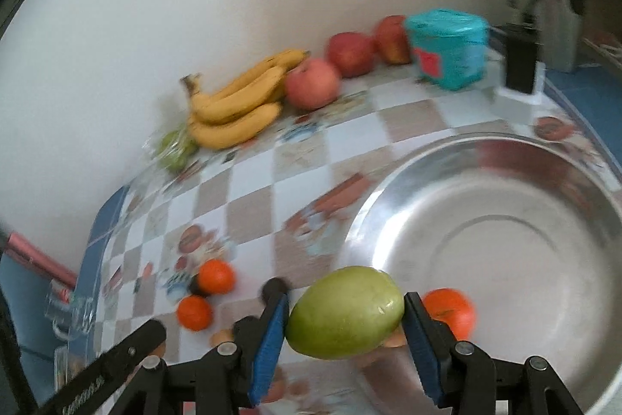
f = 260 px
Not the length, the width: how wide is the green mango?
4.9 cm
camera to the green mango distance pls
9.3 cm
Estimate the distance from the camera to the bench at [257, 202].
27.6 cm
